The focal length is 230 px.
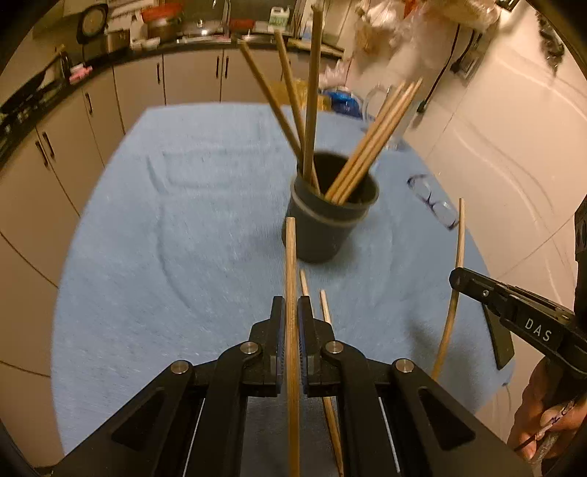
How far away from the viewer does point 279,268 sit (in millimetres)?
244

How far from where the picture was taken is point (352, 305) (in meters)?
0.237

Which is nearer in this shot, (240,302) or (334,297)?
(240,302)

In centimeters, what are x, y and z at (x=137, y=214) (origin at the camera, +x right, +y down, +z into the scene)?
(-20.0, -4.0, 24.0)

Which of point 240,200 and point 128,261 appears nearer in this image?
point 128,261

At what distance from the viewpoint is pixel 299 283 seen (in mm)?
240

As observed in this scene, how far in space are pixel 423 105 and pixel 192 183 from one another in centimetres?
71.8

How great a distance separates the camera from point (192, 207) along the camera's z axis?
0.869 feet

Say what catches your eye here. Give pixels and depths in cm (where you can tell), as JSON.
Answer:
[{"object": "dark holder cup", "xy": [323, 235], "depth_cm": 21.3}, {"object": "wooden chopstick", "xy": [290, 253]}, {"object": "blue towel", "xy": [176, 239], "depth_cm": 23.6}]

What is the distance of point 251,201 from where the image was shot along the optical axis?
290 mm

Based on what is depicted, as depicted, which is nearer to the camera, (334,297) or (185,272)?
(185,272)

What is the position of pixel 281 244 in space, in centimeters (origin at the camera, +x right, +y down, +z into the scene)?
(-1.2, 0.0, 26.2)

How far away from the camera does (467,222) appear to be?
18.88 inches

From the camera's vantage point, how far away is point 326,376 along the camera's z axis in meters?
0.069

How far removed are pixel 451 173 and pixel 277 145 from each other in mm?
510

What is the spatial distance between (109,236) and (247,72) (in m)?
1.291

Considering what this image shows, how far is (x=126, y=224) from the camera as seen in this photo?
22.8 centimetres

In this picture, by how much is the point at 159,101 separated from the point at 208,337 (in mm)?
1499
